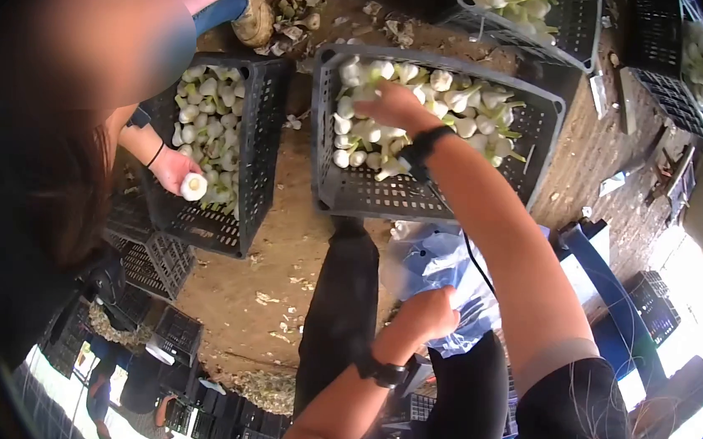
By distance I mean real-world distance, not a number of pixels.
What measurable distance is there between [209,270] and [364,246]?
0.741m

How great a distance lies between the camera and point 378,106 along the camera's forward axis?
1.196 feet

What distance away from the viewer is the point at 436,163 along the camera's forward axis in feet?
1.029

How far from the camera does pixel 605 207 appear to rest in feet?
1.775

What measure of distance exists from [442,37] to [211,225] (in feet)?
2.390

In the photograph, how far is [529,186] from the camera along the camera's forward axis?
17.18 inches

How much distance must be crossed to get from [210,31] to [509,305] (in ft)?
2.590

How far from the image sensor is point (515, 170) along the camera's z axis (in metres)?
0.487

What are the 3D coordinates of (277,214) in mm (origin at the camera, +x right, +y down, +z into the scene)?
(-231, -15, 778)

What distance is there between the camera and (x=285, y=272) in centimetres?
93.7

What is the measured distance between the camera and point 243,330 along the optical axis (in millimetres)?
1250

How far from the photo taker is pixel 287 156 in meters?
0.658

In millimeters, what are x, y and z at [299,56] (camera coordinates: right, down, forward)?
(-123, -369, 491)

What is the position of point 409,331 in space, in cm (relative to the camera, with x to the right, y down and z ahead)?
(7.6, 15.0, 31.3)

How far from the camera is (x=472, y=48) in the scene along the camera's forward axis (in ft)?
1.489

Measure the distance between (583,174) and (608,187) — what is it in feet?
0.532
